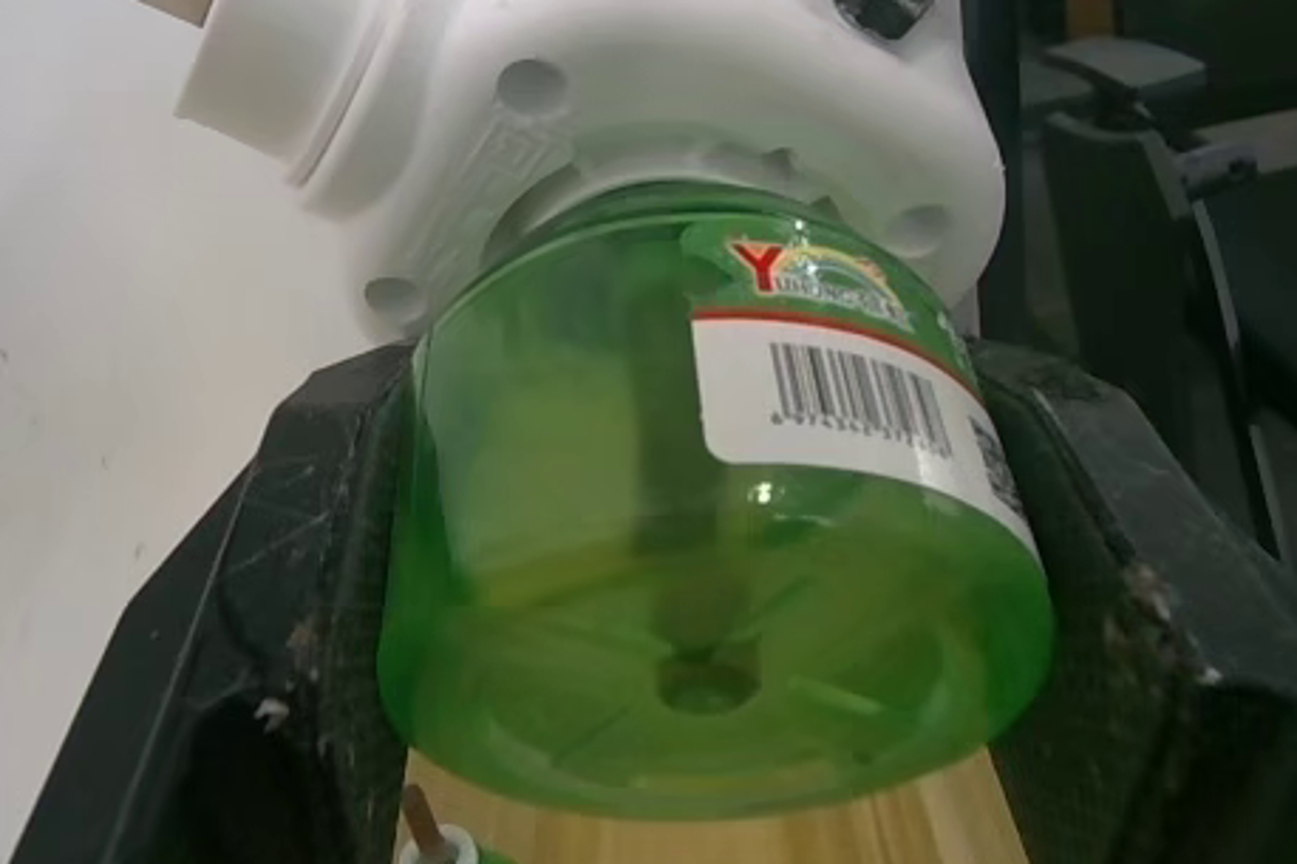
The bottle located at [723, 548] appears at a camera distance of 0.061 m.
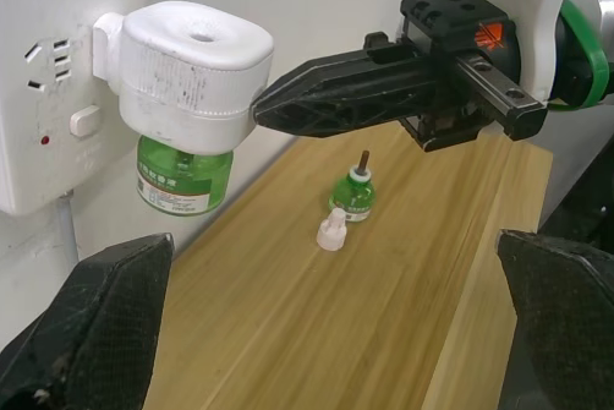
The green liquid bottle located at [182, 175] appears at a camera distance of 0.213 m.
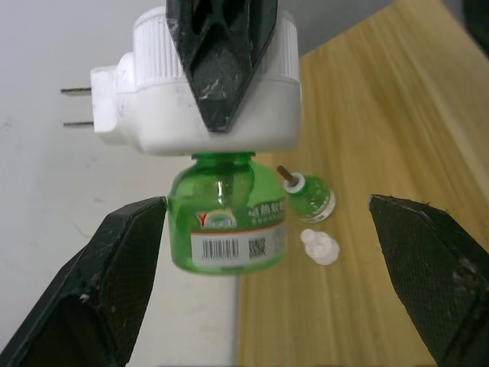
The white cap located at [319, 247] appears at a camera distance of 0.282 m.
